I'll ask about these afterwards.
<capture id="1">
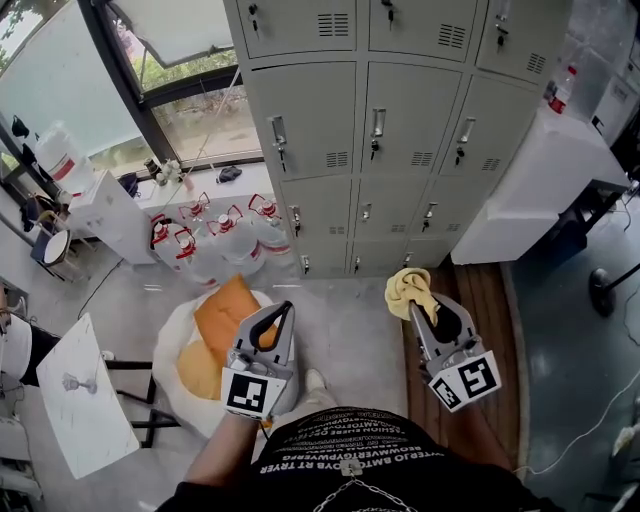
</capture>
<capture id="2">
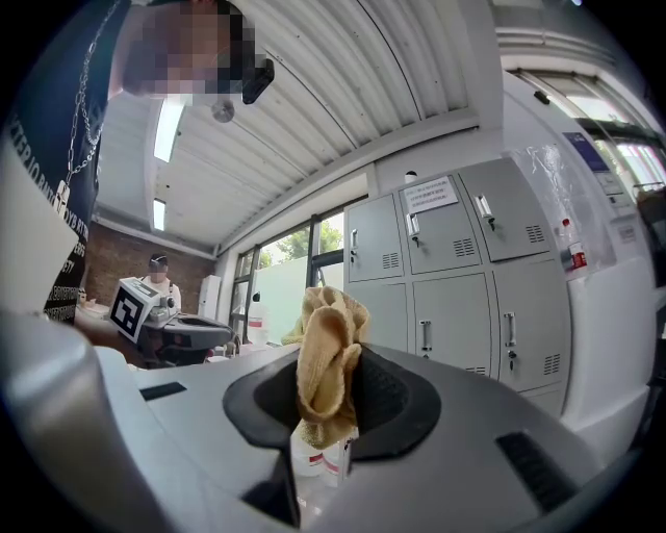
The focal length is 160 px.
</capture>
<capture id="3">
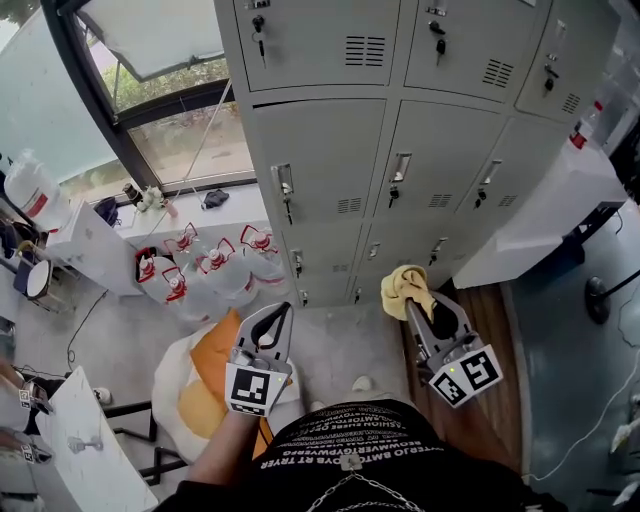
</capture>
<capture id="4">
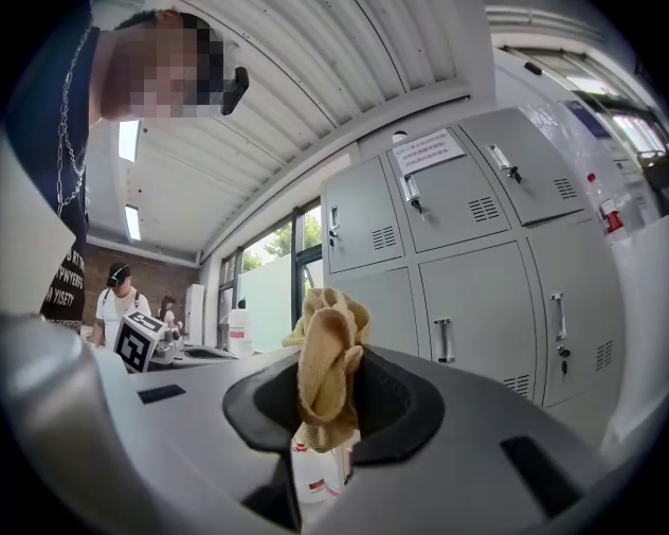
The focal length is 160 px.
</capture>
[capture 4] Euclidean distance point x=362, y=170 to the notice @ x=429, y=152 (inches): 10
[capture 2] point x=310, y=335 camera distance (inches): 3
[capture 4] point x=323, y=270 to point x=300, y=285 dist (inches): 47
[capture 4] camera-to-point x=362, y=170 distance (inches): 22
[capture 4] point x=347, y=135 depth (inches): 47
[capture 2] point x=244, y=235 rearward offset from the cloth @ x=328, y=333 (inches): 118
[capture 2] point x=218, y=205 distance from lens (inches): 93
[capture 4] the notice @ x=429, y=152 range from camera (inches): 17
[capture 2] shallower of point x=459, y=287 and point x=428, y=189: point x=459, y=287
